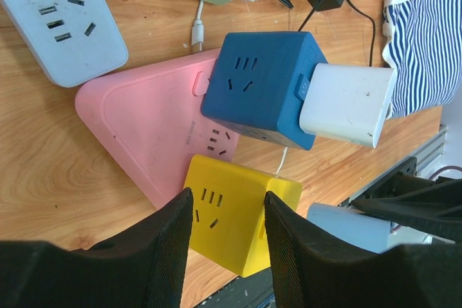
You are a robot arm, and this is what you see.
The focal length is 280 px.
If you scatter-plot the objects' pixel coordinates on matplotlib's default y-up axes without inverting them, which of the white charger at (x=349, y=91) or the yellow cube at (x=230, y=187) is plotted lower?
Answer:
the white charger
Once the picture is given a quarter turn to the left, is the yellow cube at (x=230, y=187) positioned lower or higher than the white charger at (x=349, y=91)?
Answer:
lower
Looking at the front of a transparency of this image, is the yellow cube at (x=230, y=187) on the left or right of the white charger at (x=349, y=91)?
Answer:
left
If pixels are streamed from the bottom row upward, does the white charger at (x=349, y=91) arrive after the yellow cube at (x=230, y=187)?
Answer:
yes
